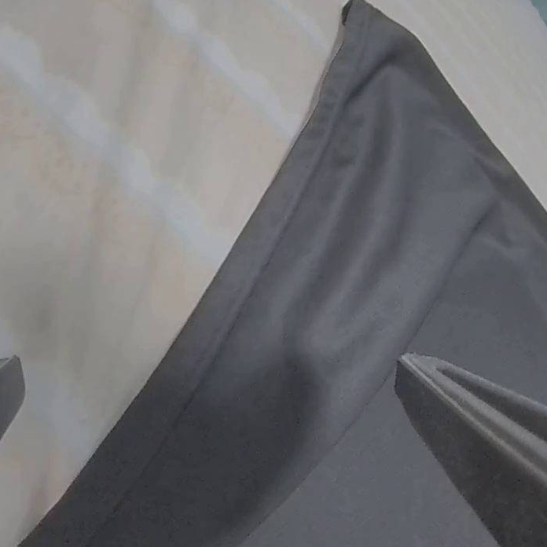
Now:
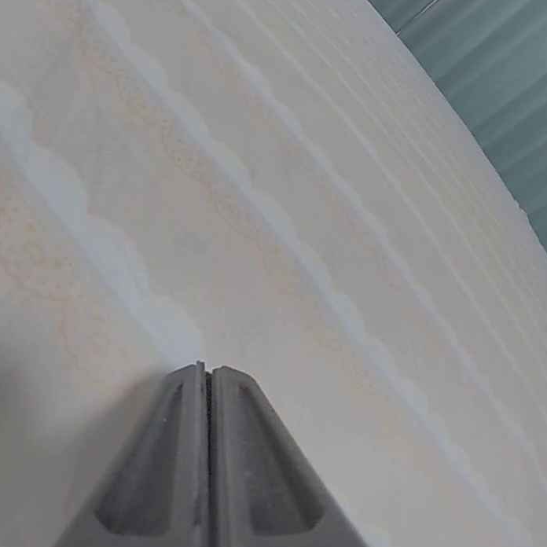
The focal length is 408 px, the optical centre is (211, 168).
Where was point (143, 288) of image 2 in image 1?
out of view
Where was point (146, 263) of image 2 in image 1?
out of view
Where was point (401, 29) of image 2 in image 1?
out of view
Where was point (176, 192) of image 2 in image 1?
out of view
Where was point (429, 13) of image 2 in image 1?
out of view
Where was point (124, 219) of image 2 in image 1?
out of view
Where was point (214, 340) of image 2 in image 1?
out of view
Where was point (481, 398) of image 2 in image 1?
[470, 55]
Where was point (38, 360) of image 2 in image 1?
out of view
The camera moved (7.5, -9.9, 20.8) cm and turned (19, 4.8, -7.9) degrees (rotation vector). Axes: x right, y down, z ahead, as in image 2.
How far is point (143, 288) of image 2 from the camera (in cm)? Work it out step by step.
In image 1: out of view, so can't triangulate
Estimated depth ≈ 11.6 cm
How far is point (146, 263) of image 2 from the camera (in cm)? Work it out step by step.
In image 1: out of view, so can't triangulate
Estimated depth ≈ 12.2 cm
